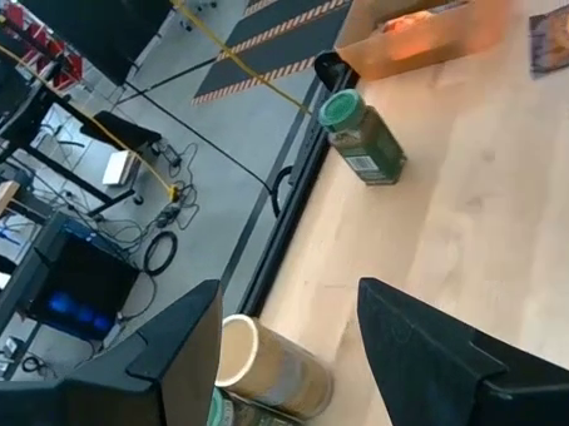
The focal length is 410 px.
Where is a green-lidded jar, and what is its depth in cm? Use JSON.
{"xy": [362, 139], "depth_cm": 39.9}
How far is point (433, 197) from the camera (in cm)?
40.0
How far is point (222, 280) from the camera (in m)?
1.934
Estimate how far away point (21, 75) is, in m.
2.675
